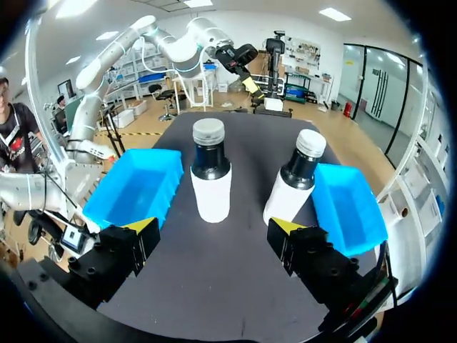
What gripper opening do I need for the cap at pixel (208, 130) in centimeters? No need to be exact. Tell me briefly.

Approximately 4 cm.

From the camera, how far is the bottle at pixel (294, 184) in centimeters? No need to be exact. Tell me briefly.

Maybe 19 cm.

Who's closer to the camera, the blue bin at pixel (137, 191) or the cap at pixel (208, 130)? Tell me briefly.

That's the cap.

